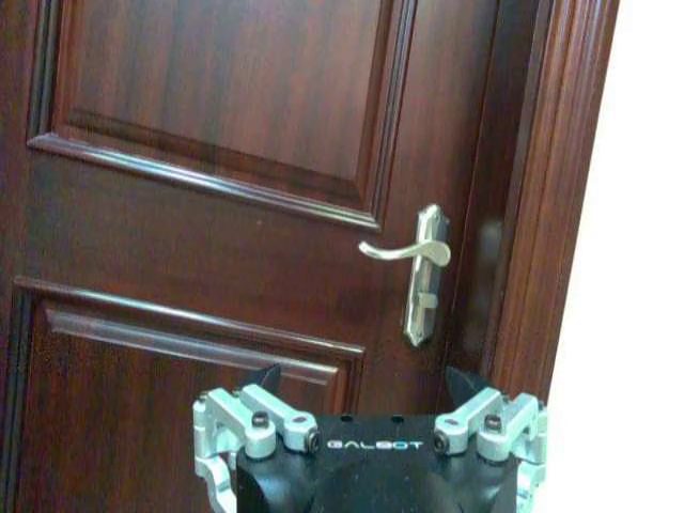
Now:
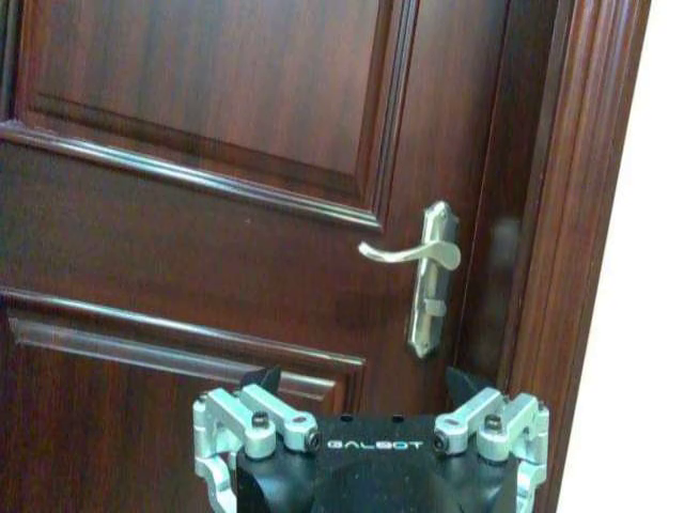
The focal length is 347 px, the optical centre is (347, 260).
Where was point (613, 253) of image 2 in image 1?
[585, 251]
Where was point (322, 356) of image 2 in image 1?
[325, 344]
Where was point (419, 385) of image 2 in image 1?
[414, 371]
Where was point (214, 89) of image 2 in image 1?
[229, 104]
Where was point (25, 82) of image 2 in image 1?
[61, 99]
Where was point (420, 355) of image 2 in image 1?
[415, 343]
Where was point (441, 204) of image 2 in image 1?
[434, 207]
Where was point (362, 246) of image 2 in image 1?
[362, 245]
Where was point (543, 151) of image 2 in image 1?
[522, 160]
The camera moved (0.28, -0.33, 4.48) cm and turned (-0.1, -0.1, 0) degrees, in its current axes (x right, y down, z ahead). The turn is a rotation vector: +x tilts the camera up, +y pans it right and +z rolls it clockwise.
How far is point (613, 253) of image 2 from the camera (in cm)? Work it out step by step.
Same point in image 1: (585, 251)
Lens distortion: small
With the camera's turn undone = (585, 251) rotated by (0.1, 0.1, 0) degrees = (586, 250)
Parallax in x = 586 - 613 = -27 px
Pixels from centre = 586 - 347 = 239 px
Depth = (focal length × move right - pixels from centre × move ahead) / parallax = (347 × 0.28 - 239 × 4.48) / (-27) = (97.16 - 1070.72) / (-27) = -973.56 / (-27) = 36.1 cm
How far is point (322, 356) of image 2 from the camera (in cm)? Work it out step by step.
Same point in image 1: (325, 344)
Lens distortion: small, but non-square pixels can throw off triangulation
Depth ≈ 42.5 cm
